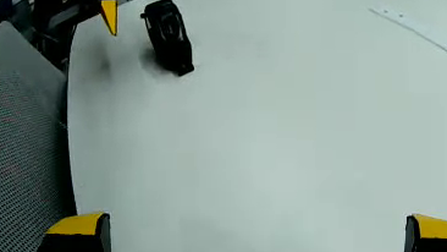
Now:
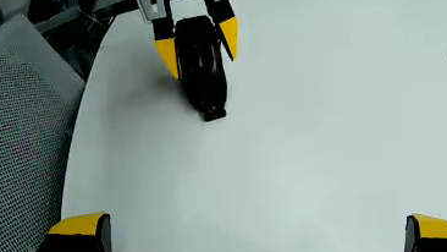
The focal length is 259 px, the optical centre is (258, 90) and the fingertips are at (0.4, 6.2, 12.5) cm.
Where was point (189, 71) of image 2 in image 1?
[162, 39]
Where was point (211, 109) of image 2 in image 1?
[182, 67]
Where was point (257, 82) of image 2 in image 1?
[214, 65]
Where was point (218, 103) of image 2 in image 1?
[187, 63]
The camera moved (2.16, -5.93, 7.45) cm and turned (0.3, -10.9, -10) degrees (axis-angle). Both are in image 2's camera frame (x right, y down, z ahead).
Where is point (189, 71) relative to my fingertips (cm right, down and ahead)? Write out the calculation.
In image 1: (162, 39)
Lens distortion: too large to triangulate
Depth ~ 26.3 cm
Right of the camera ~ -7.2 cm
Down from the camera ~ -2.0 cm
From the fingertips = (right, down, depth) - fingertips = (-7.2, -2.0, 26.3) - (0.4, 6.2, 12.5) = (-7.6, -8.2, 13.8) cm
If I closed now, would that point be between the fingertips? no
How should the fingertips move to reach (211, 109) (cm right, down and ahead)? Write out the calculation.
In image 1: (182, 67)
Lens distortion: small
Without the rotation = (182, 67) rotated by (-0.3, 10.9, 10) degrees = (238, 61)
Shift in y = 61 - 109 = -48 px
Pixels from centre = 61 - 90 = -29 px
Depth = (focal length * move down - pixels from centre * move ahead) / shift = (259 * (-5.93) - (-29) * 7.45) / (-48) = (-1535.87 - (-216.05)) / (-48) = -1319.82 / (-48) = 27.5 cm
Right of the camera = (x - centre x) * depth / focal length = (211 - 258) * 27.5 / 259 = -5.0 cm
Down from the camera = (y - centre y) * depth / focal length = (109 - 90) * 27.5 / 259 = 2.0 cm
From the fingertips = (right, down, depth) - fingertips = (-5.0, 2.0, 27.5) - (0.4, 6.2, 12.5) = (-5.4, -4.2, 15.0) cm
If I closed now, would that point be between the fingertips? no
